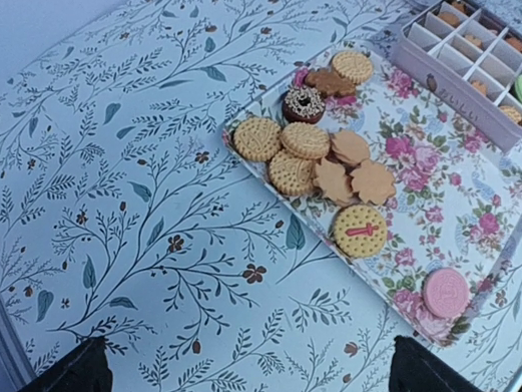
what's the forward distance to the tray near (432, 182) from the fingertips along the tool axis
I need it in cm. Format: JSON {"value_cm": 21}
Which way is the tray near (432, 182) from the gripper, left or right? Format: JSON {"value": "right"}
